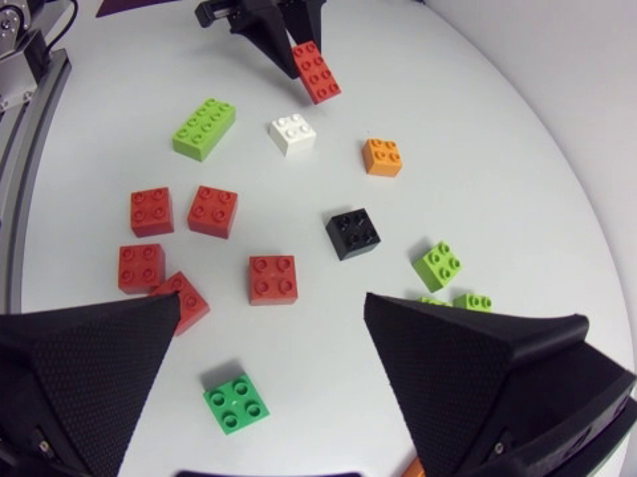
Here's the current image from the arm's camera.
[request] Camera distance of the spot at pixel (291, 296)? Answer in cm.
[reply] 19.9 centimetres
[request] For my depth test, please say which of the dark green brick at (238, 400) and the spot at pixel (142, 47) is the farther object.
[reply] the spot at pixel (142, 47)
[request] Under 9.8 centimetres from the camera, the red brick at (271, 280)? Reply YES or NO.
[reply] NO
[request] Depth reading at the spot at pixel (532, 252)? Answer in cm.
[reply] 30.9 centimetres
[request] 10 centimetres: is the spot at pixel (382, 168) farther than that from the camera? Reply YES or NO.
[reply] YES
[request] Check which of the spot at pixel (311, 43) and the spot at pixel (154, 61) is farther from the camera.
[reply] the spot at pixel (154, 61)
